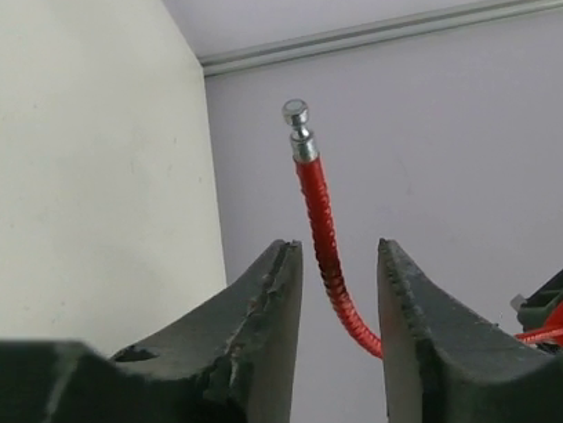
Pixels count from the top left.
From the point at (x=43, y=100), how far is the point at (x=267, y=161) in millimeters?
503

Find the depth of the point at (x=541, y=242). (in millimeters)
758

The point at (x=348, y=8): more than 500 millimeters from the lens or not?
Yes

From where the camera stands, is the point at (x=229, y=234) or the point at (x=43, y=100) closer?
point at (x=43, y=100)

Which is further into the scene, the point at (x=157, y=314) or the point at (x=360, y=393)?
point at (x=360, y=393)

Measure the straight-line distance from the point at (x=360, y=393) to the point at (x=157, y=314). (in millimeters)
361

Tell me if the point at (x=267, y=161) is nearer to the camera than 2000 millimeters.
Yes

